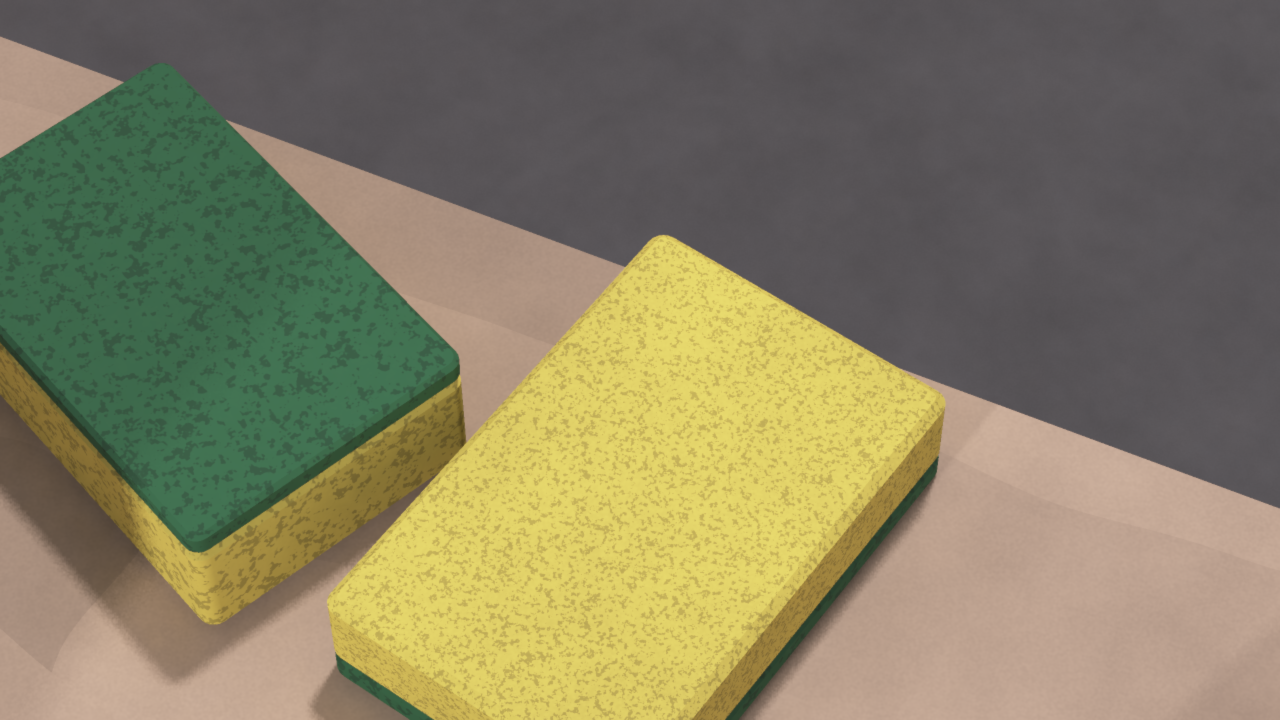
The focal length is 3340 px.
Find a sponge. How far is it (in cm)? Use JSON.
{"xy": [643, 512], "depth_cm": 62.8}
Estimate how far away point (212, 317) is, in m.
0.65
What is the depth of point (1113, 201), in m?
1.73
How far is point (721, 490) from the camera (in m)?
0.63
